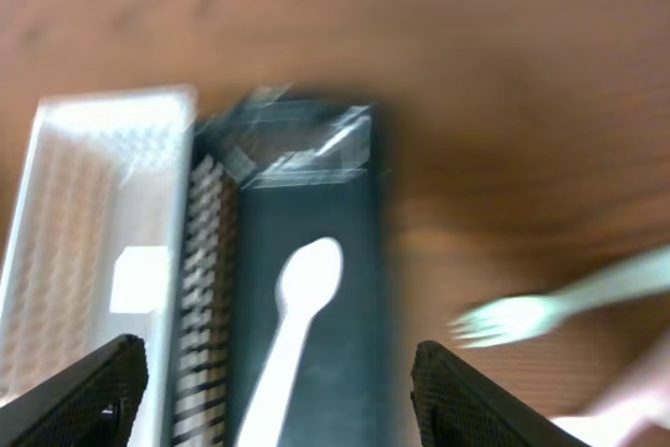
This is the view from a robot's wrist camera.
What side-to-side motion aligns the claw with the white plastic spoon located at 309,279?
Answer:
right 0.9 in
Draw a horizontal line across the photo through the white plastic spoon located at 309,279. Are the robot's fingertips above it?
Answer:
no
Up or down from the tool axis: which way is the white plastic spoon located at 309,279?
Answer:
down
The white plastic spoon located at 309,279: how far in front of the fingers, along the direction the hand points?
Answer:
7.0 in
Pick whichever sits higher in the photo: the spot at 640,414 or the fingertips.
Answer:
the fingertips
